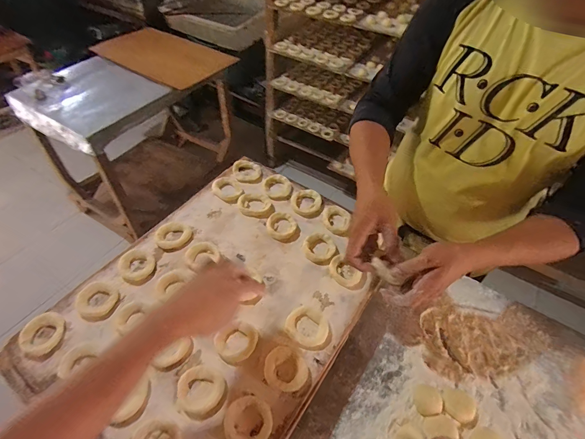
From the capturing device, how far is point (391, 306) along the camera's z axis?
616 millimetres

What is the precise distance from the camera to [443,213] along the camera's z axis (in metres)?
0.677

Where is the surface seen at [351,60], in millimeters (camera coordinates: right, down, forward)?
(286, -773, 1597)

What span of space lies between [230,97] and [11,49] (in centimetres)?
144.6

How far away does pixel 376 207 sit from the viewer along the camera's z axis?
1.719ft

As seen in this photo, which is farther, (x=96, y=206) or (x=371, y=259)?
(x=96, y=206)

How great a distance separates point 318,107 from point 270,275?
1578 mm

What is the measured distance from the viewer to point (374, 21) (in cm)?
136.4

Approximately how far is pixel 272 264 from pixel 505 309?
44.7 cm

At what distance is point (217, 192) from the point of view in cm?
70.8

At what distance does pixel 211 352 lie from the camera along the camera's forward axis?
492 mm

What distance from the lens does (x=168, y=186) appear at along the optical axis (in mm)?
2058

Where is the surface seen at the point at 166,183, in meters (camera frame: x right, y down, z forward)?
(-0.807, -0.227, 2.041)

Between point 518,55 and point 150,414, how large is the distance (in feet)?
2.503

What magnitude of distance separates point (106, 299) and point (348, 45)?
1.674 meters

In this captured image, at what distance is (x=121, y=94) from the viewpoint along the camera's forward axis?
57.72 inches

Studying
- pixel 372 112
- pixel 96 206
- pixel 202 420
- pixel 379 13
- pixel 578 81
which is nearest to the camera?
pixel 202 420

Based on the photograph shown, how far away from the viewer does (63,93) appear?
1.448 metres

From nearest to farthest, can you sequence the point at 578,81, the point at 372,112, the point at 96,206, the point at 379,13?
the point at 578,81
the point at 372,112
the point at 379,13
the point at 96,206

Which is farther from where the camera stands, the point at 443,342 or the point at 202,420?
the point at 443,342

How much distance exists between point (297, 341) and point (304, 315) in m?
0.048

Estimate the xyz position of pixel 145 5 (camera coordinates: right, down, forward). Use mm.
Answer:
(-1024, -1489, 2244)

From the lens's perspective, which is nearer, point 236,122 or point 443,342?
point 443,342
